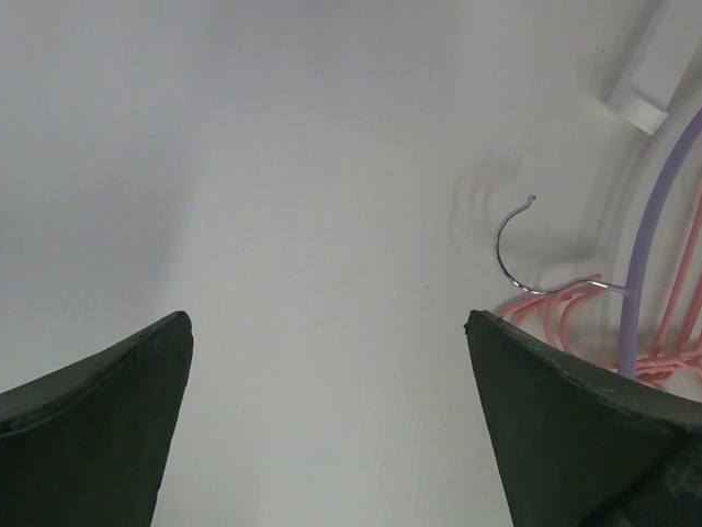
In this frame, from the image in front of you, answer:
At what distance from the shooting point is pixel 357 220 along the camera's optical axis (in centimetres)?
29.1

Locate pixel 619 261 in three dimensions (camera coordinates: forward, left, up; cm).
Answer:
(30.8, -17.2, 0.1)

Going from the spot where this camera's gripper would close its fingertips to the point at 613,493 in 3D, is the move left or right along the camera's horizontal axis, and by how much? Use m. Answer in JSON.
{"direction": "right", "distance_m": 0.048}

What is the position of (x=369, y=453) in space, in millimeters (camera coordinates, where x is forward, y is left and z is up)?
(277, -10, -112)

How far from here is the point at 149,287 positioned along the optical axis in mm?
273

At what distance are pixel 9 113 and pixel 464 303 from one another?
11.78 inches

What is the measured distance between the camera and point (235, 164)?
0.286 meters

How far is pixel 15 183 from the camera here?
0.887 feet

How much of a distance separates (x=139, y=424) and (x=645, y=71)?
34.4cm

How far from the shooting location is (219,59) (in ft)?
0.959

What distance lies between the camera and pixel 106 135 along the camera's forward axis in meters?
0.279

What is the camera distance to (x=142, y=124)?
282mm

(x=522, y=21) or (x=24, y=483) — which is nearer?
(x=24, y=483)

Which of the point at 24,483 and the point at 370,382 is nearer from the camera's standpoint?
the point at 24,483

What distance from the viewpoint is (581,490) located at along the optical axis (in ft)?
0.274

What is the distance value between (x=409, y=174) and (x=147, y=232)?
16.4 centimetres

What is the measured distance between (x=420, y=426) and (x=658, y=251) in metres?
0.192

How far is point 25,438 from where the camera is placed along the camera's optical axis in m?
0.067

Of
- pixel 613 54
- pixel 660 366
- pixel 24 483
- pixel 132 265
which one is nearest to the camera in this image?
pixel 24 483

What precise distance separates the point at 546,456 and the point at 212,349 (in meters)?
0.215

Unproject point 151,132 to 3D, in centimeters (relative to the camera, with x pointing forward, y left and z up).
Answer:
(28.3, 12.2, 8.0)

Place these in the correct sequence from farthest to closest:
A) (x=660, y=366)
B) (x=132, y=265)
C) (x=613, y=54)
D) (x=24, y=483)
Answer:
(x=613, y=54), (x=660, y=366), (x=132, y=265), (x=24, y=483)

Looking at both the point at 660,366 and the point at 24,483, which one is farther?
the point at 660,366

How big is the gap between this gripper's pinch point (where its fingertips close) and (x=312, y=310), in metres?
0.135

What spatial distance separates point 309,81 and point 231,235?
109 millimetres

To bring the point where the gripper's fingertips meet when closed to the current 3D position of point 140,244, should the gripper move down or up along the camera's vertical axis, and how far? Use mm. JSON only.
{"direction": "up", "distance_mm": 30}

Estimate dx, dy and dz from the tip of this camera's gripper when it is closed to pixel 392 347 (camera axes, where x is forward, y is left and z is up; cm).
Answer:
(13.6, -3.1, -3.2)
